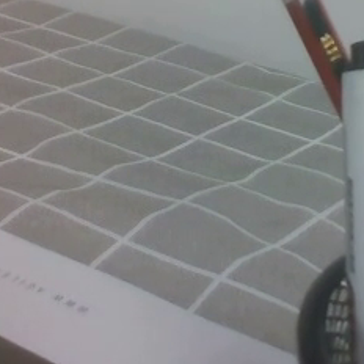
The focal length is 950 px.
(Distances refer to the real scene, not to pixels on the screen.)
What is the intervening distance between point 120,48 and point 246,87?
0.336ft

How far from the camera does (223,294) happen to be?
35.4 cm

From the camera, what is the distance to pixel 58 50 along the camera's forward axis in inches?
23.99

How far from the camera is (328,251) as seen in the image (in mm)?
386

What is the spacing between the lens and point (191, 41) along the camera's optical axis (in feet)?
2.097

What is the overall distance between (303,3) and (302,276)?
0.194m

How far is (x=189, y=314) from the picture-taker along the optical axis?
311 mm

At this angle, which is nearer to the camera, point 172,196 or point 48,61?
point 172,196

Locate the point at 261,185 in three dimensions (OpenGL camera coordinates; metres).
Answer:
(0.037, -0.002, -0.443)

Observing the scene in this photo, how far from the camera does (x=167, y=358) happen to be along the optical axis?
0.289 metres

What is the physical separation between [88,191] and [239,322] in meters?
0.120

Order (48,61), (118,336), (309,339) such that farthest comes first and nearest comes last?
(48,61), (118,336), (309,339)

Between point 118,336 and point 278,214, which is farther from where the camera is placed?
point 278,214

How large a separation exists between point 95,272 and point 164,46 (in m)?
0.320

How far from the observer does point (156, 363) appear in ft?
0.939

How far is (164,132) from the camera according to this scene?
497 mm

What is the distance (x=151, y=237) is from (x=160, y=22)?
291mm

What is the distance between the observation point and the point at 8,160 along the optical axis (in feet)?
1.501

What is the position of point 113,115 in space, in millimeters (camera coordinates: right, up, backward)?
(-37, 36, -517)

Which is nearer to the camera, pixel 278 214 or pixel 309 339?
pixel 309 339

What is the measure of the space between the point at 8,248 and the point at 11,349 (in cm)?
6.2

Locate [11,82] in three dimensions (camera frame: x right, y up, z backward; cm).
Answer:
(-9.7, 5.8, -55.6)

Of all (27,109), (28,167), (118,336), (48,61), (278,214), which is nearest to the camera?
(118,336)
